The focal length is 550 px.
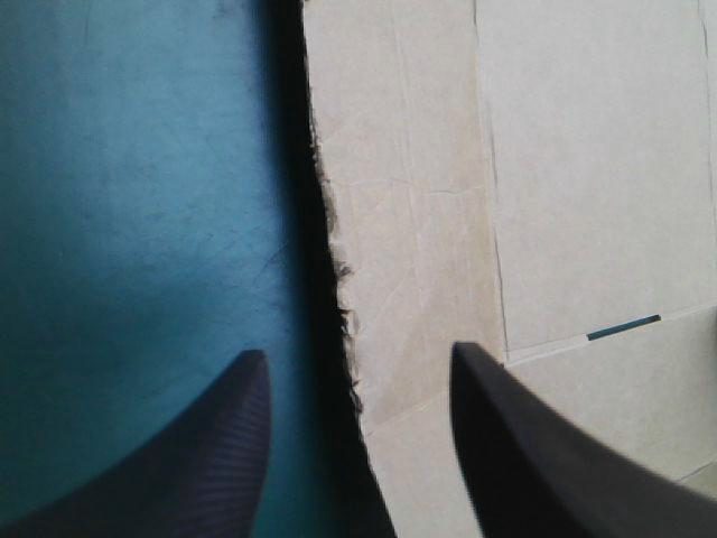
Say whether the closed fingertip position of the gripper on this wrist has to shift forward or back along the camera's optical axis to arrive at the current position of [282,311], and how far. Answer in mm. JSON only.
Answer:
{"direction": "forward", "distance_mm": 97}

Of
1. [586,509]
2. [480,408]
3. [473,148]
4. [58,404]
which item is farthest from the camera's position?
[473,148]

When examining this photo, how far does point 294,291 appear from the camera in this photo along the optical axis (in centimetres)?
21.9

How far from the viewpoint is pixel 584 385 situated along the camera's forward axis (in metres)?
0.29

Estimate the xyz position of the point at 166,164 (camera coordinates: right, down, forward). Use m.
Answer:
(-0.067, -0.027, 0.198)

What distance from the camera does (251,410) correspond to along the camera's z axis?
0.09 metres

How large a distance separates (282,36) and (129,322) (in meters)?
0.12

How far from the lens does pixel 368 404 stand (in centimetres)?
23.2

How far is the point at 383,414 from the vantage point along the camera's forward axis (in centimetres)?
23.6

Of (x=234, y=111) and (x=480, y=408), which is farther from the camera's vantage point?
(x=234, y=111)

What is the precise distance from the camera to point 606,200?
301 mm

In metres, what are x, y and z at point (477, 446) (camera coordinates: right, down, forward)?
(0.018, 0.030, 0.081)

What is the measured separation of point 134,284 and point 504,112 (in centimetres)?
18.3

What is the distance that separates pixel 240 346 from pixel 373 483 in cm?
8.4

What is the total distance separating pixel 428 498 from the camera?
0.819ft

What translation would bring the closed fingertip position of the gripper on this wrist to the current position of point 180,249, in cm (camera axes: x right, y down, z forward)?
(-6.4, -2.9, 8.0)

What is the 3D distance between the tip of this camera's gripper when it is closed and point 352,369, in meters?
0.11

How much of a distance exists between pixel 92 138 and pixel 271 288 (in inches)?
3.22

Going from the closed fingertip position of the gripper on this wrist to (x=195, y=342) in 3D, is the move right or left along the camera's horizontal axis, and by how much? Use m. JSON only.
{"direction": "left", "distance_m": 0.059}

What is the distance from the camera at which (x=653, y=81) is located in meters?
0.32

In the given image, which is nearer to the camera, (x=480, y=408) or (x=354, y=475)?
(x=480, y=408)

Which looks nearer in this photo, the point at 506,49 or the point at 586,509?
the point at 586,509

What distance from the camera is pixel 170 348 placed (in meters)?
0.20

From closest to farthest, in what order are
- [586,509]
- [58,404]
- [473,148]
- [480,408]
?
[586,509], [480,408], [58,404], [473,148]

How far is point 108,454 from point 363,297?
0.352 feet

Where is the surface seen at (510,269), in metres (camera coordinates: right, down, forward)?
(0.077, 0.014, 0.272)

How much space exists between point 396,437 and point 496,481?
7.08 inches
